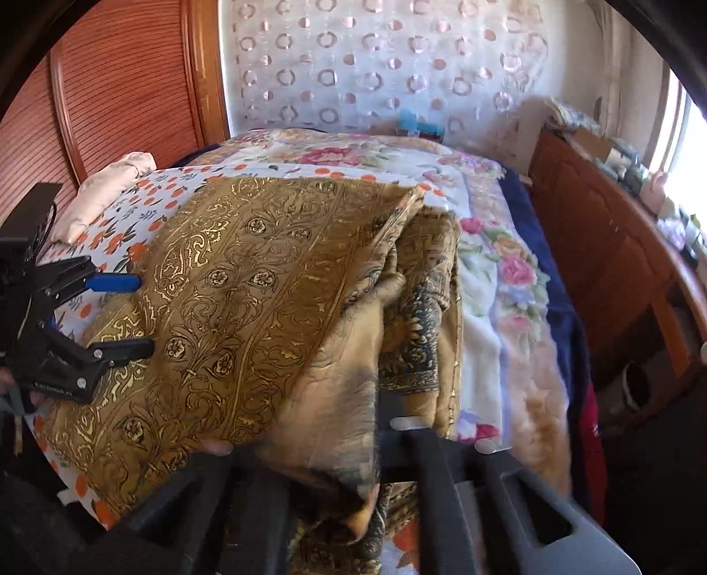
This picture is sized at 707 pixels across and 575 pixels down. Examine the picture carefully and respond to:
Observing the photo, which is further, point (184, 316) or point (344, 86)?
point (344, 86)

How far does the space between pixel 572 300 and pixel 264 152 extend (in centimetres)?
157.7

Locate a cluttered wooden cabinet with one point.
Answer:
(596, 247)

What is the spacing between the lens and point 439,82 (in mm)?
1314

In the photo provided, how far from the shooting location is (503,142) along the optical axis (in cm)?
145.1

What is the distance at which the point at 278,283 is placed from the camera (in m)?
0.195

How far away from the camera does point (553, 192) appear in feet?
4.014

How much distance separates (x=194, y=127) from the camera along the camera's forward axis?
975mm

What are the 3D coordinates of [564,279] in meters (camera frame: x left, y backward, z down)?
(-1.077, -1.075, -0.107)

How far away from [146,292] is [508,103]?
2048mm

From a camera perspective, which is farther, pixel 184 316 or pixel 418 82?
pixel 418 82

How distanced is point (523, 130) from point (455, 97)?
1.727 ft

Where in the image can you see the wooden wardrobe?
(110, 110)

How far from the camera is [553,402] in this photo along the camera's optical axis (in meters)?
0.376

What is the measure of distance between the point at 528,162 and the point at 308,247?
6.793 ft

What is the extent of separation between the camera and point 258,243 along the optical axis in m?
0.229

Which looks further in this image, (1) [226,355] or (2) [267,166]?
(2) [267,166]

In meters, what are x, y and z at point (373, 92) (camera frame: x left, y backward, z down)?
(-0.145, -1.479, -1.433)

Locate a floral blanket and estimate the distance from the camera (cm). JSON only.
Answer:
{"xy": [507, 274], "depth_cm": 59.3}

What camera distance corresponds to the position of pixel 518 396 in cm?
39.4
